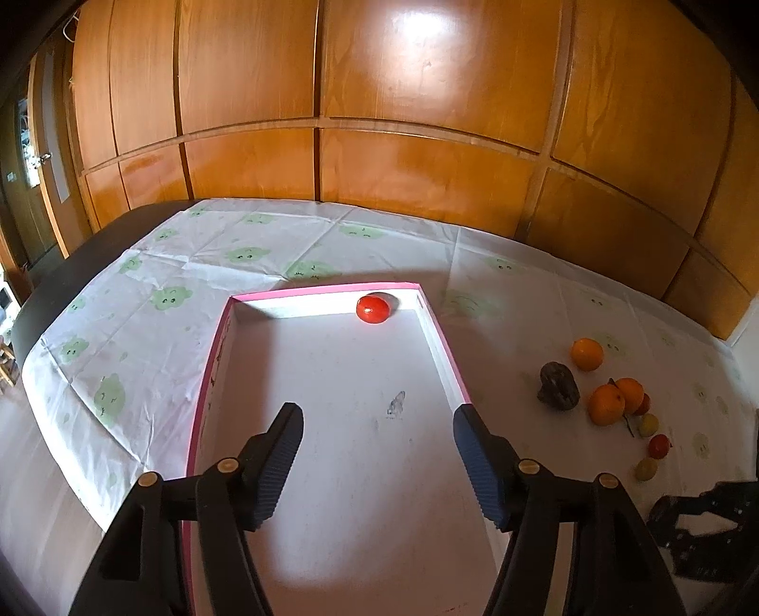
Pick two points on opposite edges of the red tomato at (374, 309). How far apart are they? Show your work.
Real size ≈ 3.0 cm
Edges: (357, 306), (389, 312)
Apparent size = √((389 − 357)² + (312 − 306)²) = 33 px
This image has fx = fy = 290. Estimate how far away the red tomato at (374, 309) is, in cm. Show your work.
Distance from the camera = focal length × real size / apparent size = 290 × 3.0 / 33 = 26.4 cm
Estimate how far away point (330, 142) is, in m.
0.423
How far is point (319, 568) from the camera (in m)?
0.126
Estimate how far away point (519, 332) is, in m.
0.283
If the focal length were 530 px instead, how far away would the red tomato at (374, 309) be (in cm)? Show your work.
Distance from the camera = focal length × real size / apparent size = 530 × 3.0 / 33 = 48.2 cm
